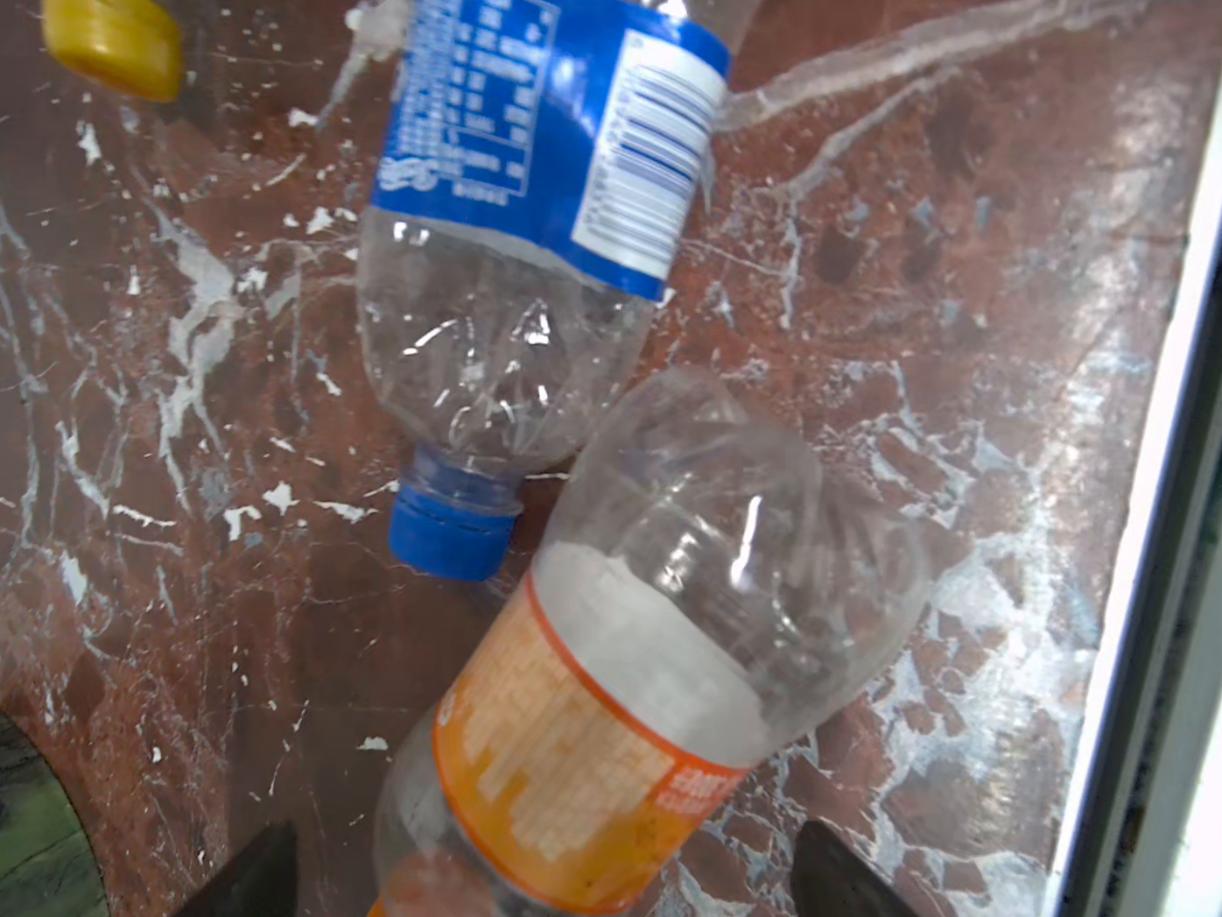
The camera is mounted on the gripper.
Prompt: Actual length of the blue cap at pixel (451, 541), please. Reply in plain English.
Response: It comes to about 2.9 centimeters.

Prompt: Find the true width of the blue cap at pixel (451, 541). Reply in plain English.
Response: Something like 1.7 centimeters.

Prompt: Which of the blue-capped bottle at pixel (556, 103) and the blue cap at pixel (451, 541) is at the greater distance from the camera? Reply in plain English.
Response: The farther one is the blue cap.

